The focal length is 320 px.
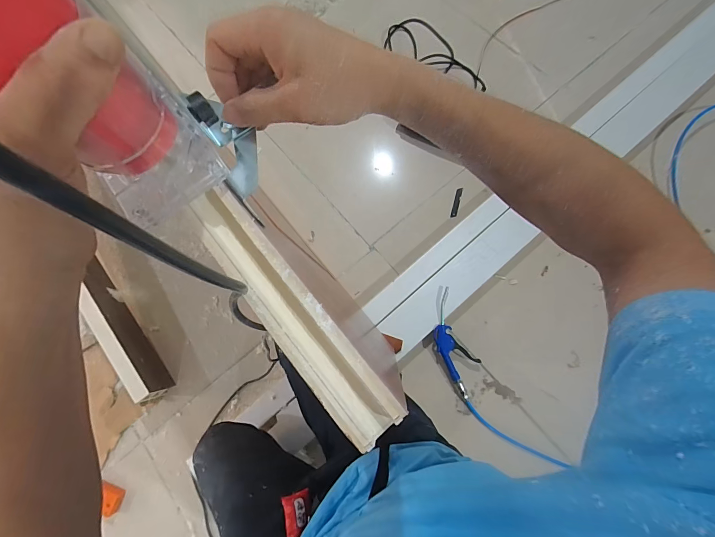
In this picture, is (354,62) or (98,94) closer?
(98,94)

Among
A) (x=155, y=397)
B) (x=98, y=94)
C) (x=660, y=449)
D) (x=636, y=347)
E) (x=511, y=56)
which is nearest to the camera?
(x=98, y=94)

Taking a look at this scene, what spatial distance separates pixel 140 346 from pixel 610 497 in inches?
40.55

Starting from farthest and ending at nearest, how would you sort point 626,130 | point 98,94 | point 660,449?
point 626,130 → point 660,449 → point 98,94

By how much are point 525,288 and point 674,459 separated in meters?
0.777

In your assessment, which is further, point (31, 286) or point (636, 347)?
point (636, 347)

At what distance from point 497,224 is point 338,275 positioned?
47.5 cm

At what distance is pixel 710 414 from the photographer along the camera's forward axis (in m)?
0.169

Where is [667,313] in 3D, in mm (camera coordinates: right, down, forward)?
(197, 28, 203)

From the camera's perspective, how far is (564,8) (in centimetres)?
114.1

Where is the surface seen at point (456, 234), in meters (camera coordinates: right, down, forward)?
(0.284, -0.097, 0.919)

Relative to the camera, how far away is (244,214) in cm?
23.6

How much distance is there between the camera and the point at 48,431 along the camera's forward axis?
0.178m

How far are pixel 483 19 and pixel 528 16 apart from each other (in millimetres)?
156

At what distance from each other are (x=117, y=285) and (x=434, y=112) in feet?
3.506

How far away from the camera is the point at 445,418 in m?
0.817

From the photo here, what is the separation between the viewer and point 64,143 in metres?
0.139

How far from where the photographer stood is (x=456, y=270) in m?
0.865

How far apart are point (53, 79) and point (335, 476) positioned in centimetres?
57.2

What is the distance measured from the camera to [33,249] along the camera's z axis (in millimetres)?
144

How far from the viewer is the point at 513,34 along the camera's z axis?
1125 millimetres

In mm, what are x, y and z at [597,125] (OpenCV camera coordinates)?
(743, -443, 986)

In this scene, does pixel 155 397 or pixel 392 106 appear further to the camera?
pixel 155 397
